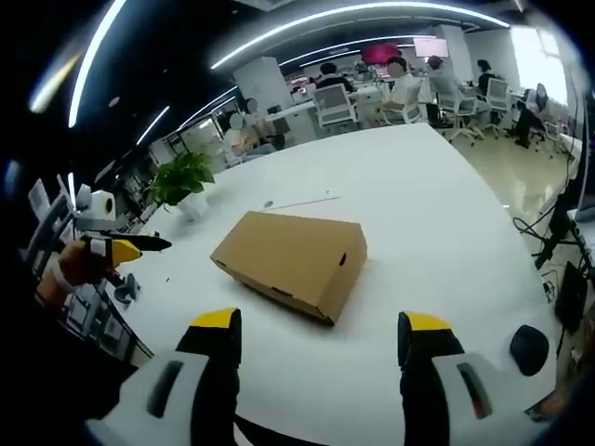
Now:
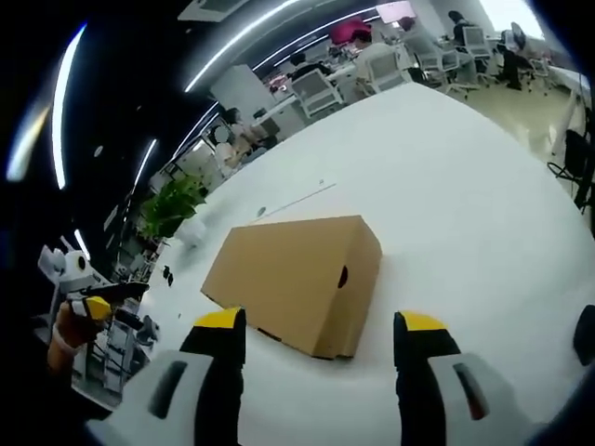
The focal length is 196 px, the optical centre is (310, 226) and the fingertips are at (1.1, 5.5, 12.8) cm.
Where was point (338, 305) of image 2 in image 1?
[336, 278]
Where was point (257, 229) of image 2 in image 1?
[270, 216]
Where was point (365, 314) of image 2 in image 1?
[348, 294]
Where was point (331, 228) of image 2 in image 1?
[337, 227]
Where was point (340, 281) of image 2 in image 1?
[341, 261]
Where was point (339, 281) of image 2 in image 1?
[340, 260]
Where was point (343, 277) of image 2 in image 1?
[343, 259]
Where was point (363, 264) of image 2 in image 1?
[355, 258]
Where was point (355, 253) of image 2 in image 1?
[352, 248]
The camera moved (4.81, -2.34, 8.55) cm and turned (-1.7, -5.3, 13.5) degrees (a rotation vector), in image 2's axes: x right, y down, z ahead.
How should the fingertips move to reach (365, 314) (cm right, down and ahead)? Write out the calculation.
In image 1: (348, 294)
Lens distortion: too large to triangulate
Depth ≈ 22.2 cm
Right of the camera ≈ 7.0 cm
Down from the camera ≈ 11.1 cm
From the fingertips = (right, down, depth) - fingertips = (7.0, 11.1, 22.2) - (1.1, 5.5, 12.8) = (5.9, 5.6, 9.4) cm
Would closing now pinch that exact spot? no
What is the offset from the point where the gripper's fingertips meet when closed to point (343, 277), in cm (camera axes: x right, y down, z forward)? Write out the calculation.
In image 1: (343, 259)
Lens distortion: small
Corrected for the turn = (343, 259) rotated by (1.7, 5.3, -13.5) degrees = (368, 243)
Shift in y = 243 - 277 = -34 px
Pixels from centre = 243 - 226 = 17 px
Depth = (focal length · move down - pixels from centre · move ahead) / shift = (196 · (-2.34) - 17 · 8.55) / (-34) = (-458.64 - 145.35) / (-34) = -603.99 / (-34) = 17.8 cm
Right of the camera ≈ 3.1 cm
Down from the camera ≈ 4.8 cm
From the fingertips = (right, down, depth) - fingertips = (3.1, 4.8, 17.8) - (1.1, 5.5, 12.8) = (2.0, -0.7, 5.0) cm
Would closing now pinch that exact spot? no
